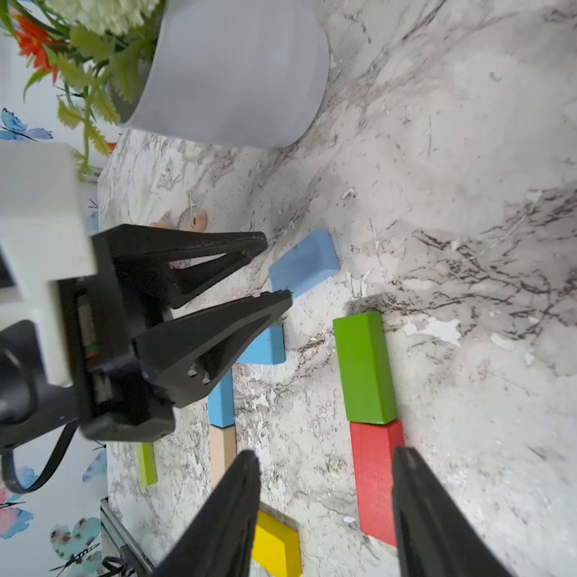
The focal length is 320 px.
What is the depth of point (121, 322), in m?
0.134
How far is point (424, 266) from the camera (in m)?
0.181
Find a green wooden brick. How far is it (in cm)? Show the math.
Location: (359, 341)
Edge pixels: (340, 374), (389, 366)
Apparent span = sqrt((389 - 340)^2 + (374 - 366)^2) = 50 px
Real span ≈ 3.1 cm
Depth = focal length * real span / apparent span = 320 * 3.1 / 50 = 19.8 cm
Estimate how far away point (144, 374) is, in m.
0.132
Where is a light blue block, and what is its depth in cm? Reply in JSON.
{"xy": [266, 349], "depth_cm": 26.3}
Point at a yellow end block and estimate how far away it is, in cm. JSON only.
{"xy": [276, 545], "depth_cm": 25.4}
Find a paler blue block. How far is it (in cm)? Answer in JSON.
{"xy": [221, 417], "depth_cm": 31.8}
